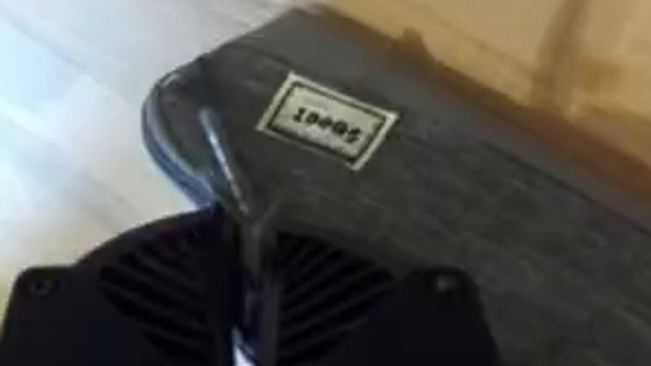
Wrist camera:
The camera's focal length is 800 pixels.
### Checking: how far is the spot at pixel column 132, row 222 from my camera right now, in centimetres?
35.1 cm

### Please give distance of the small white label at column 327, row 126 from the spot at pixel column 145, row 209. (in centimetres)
14.0 cm

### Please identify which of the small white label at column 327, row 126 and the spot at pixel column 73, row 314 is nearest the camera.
The spot at pixel column 73, row 314

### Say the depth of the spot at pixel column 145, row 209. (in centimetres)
34.3 cm

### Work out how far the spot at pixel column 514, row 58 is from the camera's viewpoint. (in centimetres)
24.4 cm

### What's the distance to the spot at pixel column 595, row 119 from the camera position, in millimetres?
239 mm

